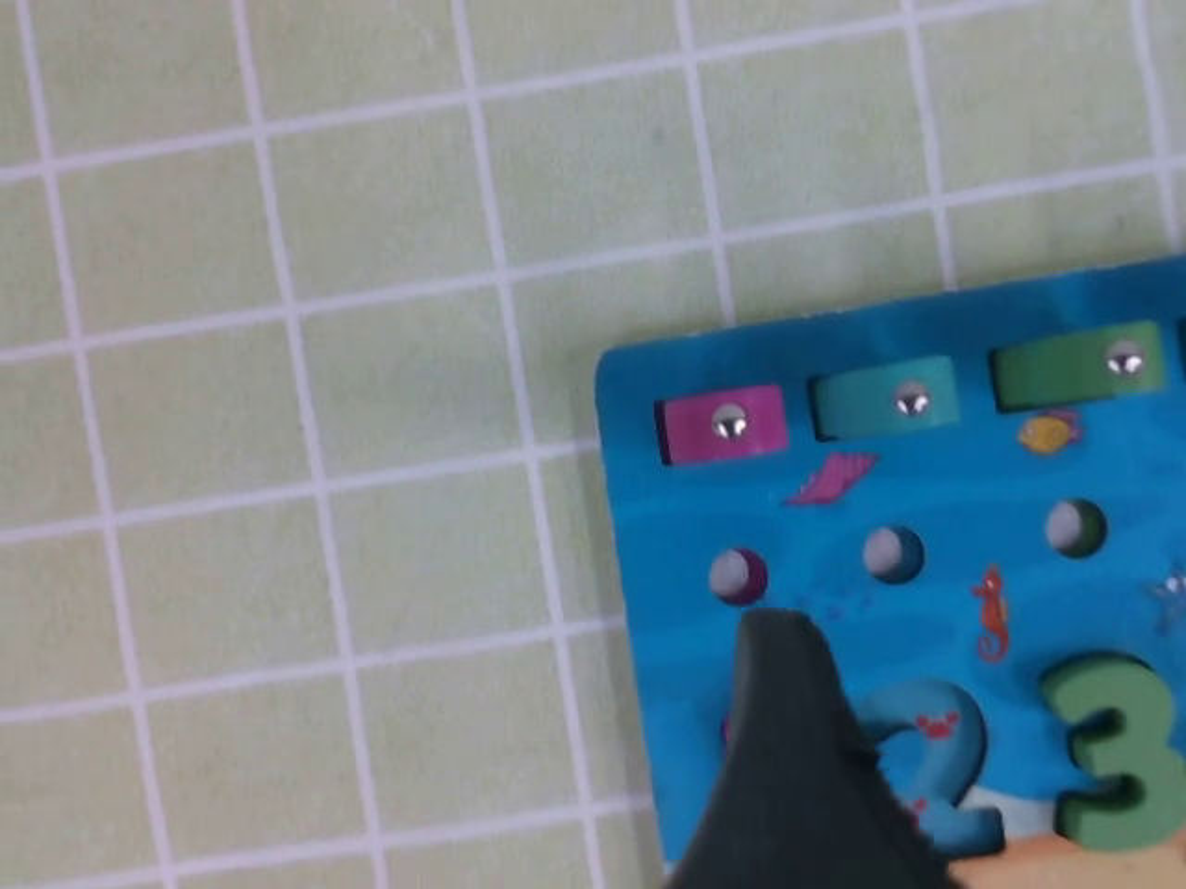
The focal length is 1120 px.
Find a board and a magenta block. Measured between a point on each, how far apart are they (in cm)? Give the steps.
Board: pixel (946, 476), depth ~ 23.6 cm
Magenta block: pixel (693, 443), depth ~ 22.0 cm
Gap across the image ~ 5.4 cm
Depth gap = 23.6 - 22.0 = 1.6 cm
Straight-line distance = sqrt(gap across the image**2 + depth gap**2) = sqrt(5.4**2 + 1.6**2) = 5.6 cm
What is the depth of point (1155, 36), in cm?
23.5
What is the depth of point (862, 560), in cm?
23.7
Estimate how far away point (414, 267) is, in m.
0.245
